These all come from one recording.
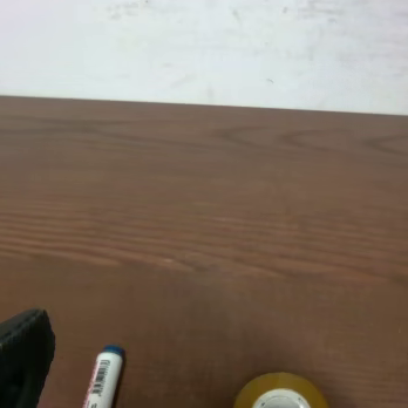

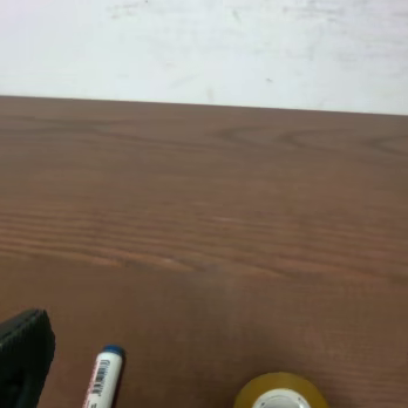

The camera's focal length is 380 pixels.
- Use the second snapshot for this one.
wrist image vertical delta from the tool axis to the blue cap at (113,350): down 11.9cm
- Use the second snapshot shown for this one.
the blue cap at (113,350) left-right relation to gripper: left
